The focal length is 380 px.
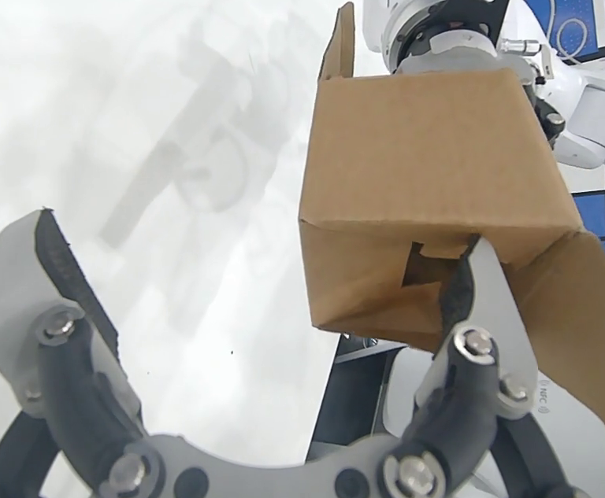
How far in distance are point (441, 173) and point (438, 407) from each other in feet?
0.240

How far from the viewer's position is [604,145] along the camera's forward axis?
0.424m

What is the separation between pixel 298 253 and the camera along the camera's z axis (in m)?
0.409

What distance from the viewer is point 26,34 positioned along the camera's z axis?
0.609ft

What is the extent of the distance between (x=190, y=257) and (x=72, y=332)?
21.5cm

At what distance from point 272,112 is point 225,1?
109 mm

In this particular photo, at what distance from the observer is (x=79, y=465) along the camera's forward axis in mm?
60

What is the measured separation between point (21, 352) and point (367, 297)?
11.7 centimetres

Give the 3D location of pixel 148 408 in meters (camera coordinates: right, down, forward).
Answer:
(-0.103, 0.107, 0.251)

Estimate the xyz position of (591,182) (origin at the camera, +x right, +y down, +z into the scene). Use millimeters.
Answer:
(2476, -564, 3264)

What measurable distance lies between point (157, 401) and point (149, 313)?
60mm

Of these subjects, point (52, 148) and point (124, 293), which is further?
point (124, 293)

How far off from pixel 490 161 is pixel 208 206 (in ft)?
0.735

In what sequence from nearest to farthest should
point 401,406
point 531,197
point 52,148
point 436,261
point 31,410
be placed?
1. point 31,410
2. point 531,197
3. point 436,261
4. point 52,148
5. point 401,406

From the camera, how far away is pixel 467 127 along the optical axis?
131 millimetres

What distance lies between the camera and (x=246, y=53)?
1.121ft

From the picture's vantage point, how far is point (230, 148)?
32.3cm

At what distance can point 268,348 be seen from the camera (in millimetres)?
361

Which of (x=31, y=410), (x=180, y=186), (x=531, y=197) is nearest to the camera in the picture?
(x=31, y=410)

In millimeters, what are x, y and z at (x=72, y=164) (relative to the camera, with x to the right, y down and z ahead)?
(-136, -49, 210)

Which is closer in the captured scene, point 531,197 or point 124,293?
point 531,197

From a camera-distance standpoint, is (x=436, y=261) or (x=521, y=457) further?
(x=436, y=261)

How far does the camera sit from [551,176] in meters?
0.118
